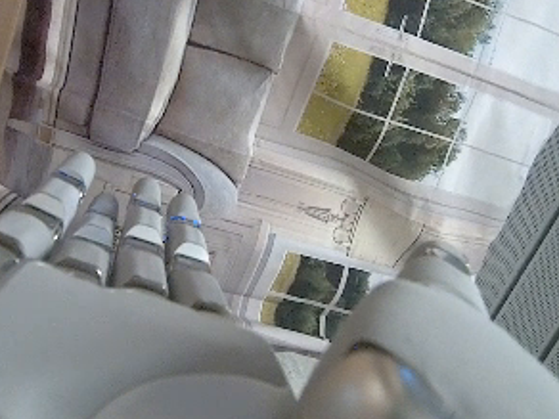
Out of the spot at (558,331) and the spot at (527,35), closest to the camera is the spot at (527,35).
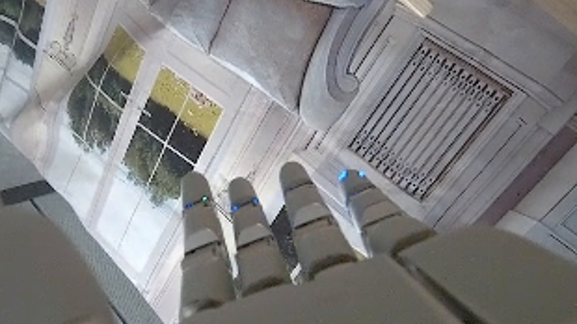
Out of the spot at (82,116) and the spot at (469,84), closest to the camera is the spot at (469,84).
